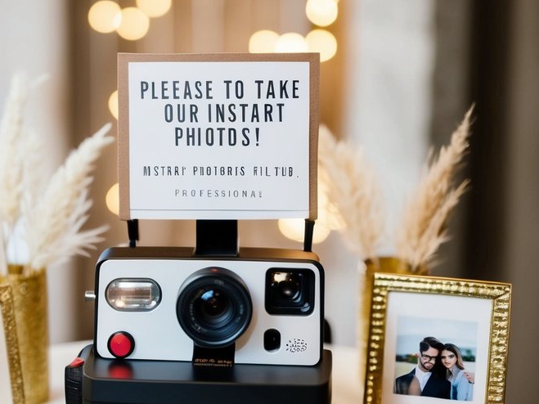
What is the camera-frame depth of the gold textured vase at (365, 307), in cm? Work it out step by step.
Opposite edges: (405, 269), (362, 380)
Physical size across the line of sight: about 16.9 cm
Apparent size = sqrt((405 - 362)^2 + (380 - 269)^2) = 119 px
Focal length: about 880 px
Distance from the camera = focal length * physical size / apparent size = 880 * 16.9 / 119 = 125.0 cm
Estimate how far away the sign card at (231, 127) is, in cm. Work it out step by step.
Opposite edges: (117, 137), (317, 137)
Physical size across the line of sight: about 24.0 cm
Apparent size = 317 - 117 = 200 px
Distance from the camera = focal length * physical size / apparent size = 880 * 24.0 / 200 = 105.6 cm
